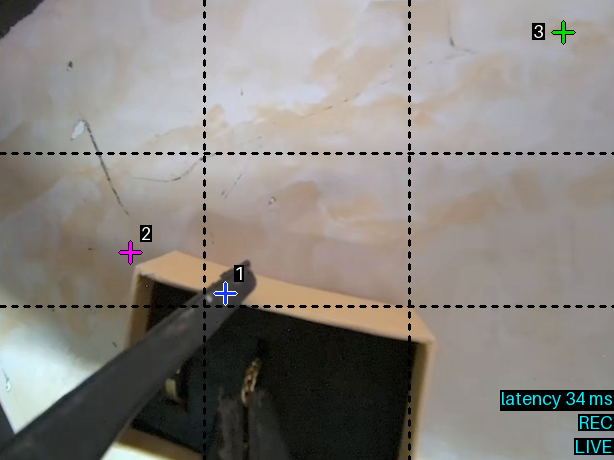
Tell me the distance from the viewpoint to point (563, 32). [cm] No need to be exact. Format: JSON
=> {"estimate_cm": 12}
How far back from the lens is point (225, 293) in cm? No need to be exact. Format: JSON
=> {"estimate_cm": 8}
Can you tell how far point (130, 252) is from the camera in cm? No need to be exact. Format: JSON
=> {"estimate_cm": 13}
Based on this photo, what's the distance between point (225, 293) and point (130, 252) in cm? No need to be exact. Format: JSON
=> {"estimate_cm": 6}
